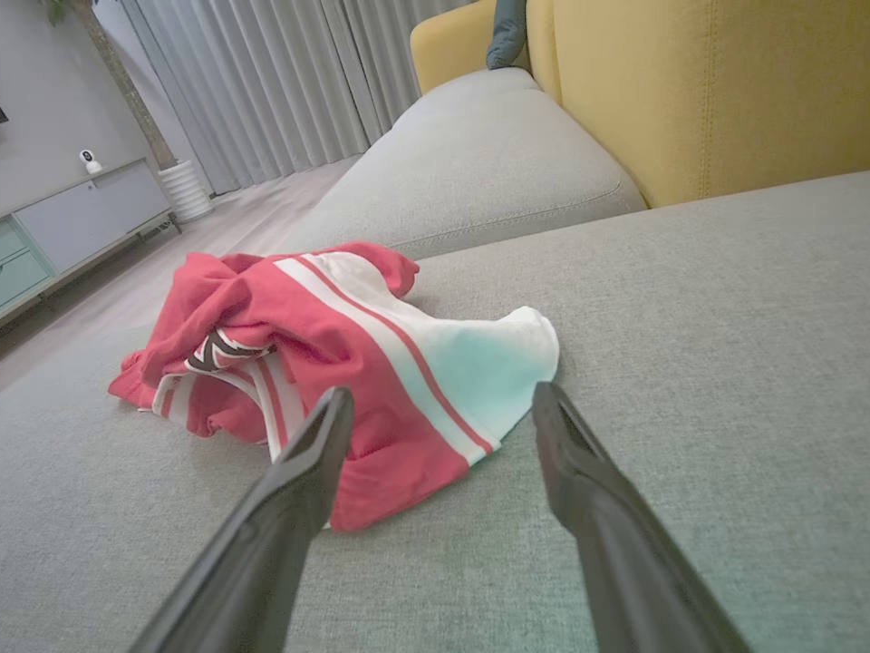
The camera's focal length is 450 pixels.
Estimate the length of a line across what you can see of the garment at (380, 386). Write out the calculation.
Actual span ≈ 17.1 cm
Endpoints: (181, 266), (490, 453)
Span in pixels = √((490 − 181)² + (453 − 266)²) = 361 px
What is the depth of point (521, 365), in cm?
20.6
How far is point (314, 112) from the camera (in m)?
3.41
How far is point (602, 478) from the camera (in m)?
0.08
